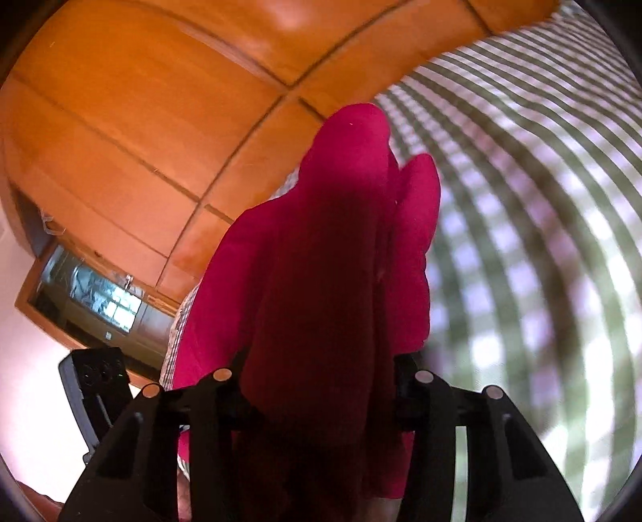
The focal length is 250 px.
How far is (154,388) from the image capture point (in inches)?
2.62

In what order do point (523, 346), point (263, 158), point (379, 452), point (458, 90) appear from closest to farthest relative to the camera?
point (379, 452) < point (523, 346) < point (458, 90) < point (263, 158)

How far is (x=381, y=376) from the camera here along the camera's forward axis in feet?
0.250

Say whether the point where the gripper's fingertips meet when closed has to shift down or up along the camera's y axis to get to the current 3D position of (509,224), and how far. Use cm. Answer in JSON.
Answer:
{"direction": "up", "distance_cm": 6.3}

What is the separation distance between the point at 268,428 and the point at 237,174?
0.589 m

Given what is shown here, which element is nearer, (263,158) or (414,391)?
(414,391)

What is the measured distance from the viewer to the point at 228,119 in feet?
1.447

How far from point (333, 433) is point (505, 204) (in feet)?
0.524

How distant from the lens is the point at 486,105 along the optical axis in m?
0.158

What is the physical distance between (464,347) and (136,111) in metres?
0.662

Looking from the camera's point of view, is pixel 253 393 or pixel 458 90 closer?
pixel 253 393

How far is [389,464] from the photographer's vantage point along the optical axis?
0.060 meters

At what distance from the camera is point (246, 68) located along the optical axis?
0.358 m

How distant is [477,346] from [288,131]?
0.511m

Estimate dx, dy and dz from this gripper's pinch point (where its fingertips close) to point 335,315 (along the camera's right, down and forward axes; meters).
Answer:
(0.004, -0.021, -0.050)

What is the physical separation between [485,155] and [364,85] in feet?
1.103

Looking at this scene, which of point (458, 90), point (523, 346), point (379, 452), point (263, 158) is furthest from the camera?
point (263, 158)

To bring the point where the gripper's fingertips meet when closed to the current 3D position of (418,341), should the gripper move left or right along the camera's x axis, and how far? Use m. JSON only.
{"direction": "right", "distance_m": 0.049}

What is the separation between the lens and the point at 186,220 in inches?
24.93

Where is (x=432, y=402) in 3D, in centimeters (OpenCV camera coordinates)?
(3.4, 4.1, 6.2)

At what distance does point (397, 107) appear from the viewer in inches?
11.83

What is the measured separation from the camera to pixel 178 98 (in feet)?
1.200

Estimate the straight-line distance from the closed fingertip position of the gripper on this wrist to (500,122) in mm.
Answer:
222

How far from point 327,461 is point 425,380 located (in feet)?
0.138

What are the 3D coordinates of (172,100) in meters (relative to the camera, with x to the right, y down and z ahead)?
(-0.318, -0.359, 0.364)

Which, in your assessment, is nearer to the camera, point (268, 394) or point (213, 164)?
point (268, 394)

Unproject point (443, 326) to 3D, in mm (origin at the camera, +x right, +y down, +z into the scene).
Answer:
(72, 34, 128)
